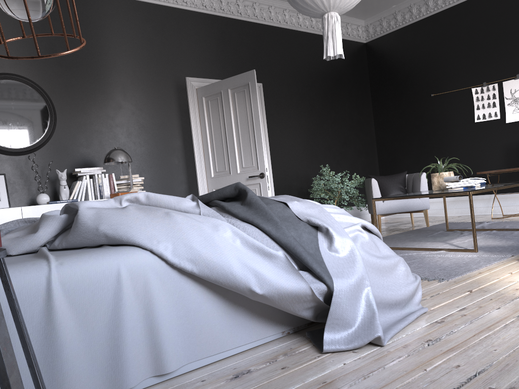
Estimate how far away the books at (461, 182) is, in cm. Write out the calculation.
Edges: (446, 184), (476, 182)
Physical size ~ 30.2 cm
Size in the image = sqrt((476 - 446)**2 + (184 - 182)**2) = 30 px
Focal length ~ 450 px
Depth = focal length * physical size / size in the image = 450 * 30.2 / 30 = 453.0 cm
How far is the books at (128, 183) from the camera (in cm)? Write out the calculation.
Edges: (116, 183), (143, 183)
Physical size ~ 33.5 cm
Size in the image = 143 - 116 = 27 px
Depth = focal length * physical size / size in the image = 450 * 33.5 / 27 = 558.3 cm
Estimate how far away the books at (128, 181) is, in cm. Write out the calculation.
Edges: (116, 181), (143, 181)
Physical size ~ 33.9 cm
Size in the image = 143 - 116 = 27 px
Depth = focal length * physical size / size in the image = 450 * 33.9 / 27 = 565.0 cm
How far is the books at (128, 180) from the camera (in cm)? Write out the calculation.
Edges: (116, 181), (143, 179)
Physical size ~ 34.5 cm
Size in the image = sqrt((143 - 116)**2 + (181 - 179)**2) = 27 px
Depth = focal length * physical size / size in the image = 450 * 34.5 / 27 = 575.0 cm
